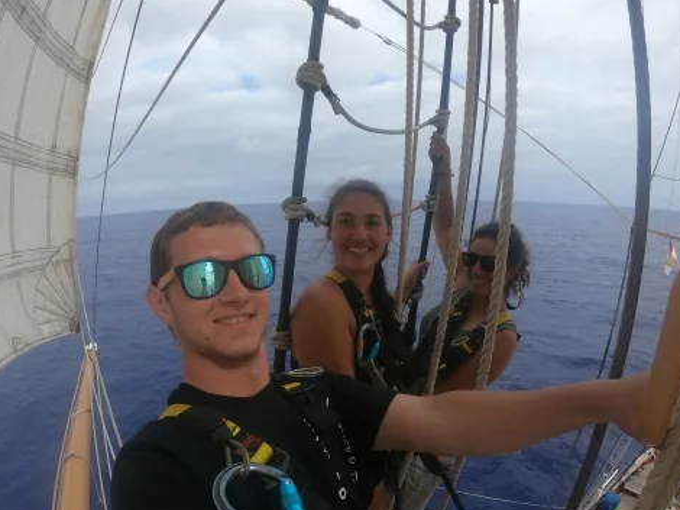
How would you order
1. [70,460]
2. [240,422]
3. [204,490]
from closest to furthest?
[204,490] < [240,422] < [70,460]

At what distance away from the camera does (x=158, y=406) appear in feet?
35.6

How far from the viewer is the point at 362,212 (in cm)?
265

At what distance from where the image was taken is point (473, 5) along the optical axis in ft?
6.93

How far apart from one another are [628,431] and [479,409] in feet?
1.53

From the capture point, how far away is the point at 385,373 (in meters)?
2.76

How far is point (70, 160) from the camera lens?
5.47 m

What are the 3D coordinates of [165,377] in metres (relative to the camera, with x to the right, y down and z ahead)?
(-4.85, 3.40, 12.56)

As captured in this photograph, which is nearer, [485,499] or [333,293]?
[333,293]

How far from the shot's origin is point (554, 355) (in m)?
15.4

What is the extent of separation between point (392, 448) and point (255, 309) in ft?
2.41

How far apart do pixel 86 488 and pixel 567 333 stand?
58.5 ft

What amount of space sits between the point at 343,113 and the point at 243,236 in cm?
142

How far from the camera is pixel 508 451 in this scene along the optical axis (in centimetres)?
144

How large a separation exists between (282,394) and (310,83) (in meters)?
1.52

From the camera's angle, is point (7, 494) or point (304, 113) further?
point (7, 494)

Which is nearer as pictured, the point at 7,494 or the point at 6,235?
the point at 6,235

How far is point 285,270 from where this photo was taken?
2.55m

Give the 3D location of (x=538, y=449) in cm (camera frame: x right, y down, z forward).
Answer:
(446, 440, 1060)

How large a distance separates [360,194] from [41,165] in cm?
376

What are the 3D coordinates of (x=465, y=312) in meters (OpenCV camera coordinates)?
(0.89, 0.41, 3.37)

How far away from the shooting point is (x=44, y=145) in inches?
183

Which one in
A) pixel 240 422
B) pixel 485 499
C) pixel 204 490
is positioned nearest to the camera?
pixel 204 490
